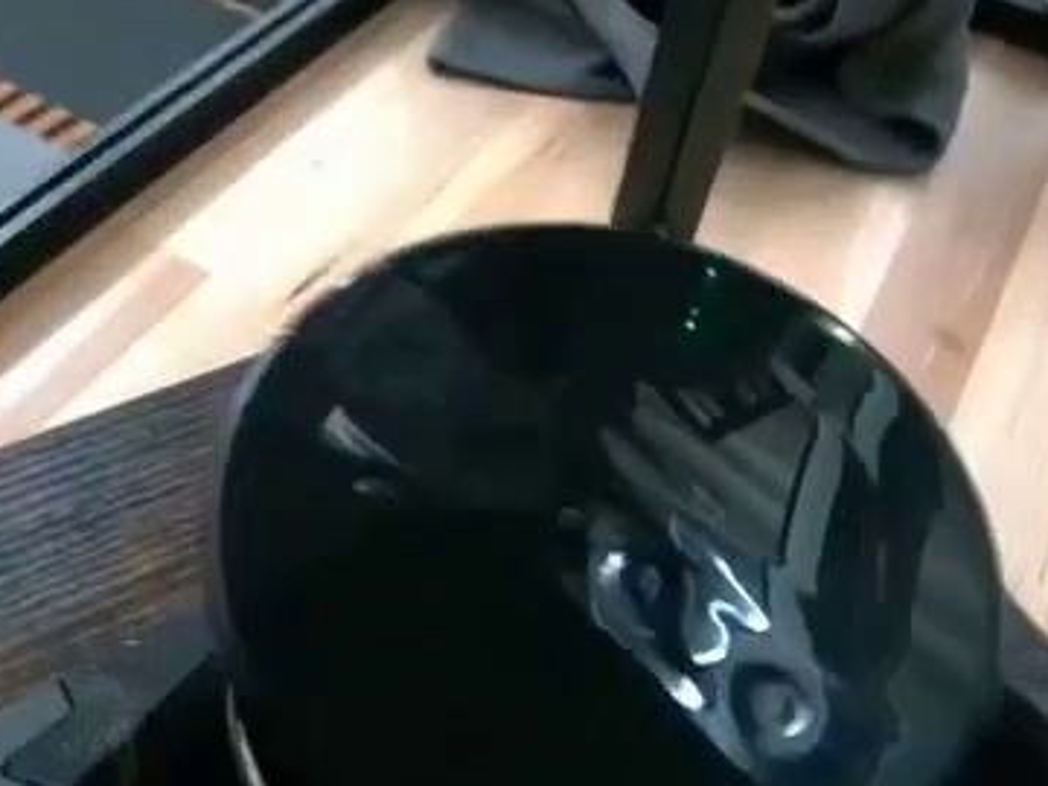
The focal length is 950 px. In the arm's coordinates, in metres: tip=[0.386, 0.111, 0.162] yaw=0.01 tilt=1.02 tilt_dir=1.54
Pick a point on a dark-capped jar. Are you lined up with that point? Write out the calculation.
Dark-capped jar: at (606, 574)
Where the gripper would land if it went straight down: (538, 600)
Gap right in the picture ≈ 0.001 m
Gap up in the picture ≈ -0.014 m (measured in the arm's xy plane; from this camera angle, the point appears above the landing spot)
Picture right, in the arm's axes = (cos(yaw), sin(yaw)) = (cos(0.01), sin(0.01)) = (1.000, 0.010)
Picture up, in the arm's axes = (-sin(yaw), cos(yaw)) = (-0.010, 1.000)
Move = gap right · picture right + gap up · picture up = 0.001 · (1.000, 0.010) + (-0.014) · (-0.010, 1.000) = (0.001, -0.014) m
Goal = tip + move = (0.386, 0.111) + (0.001, -0.014) = (0.387, 0.097) m
Distance to move = √(0.001² + (-0.014)²) = 0.014 m
Lined up (within 0.02 m)? 0.014 < 0.02, so yes
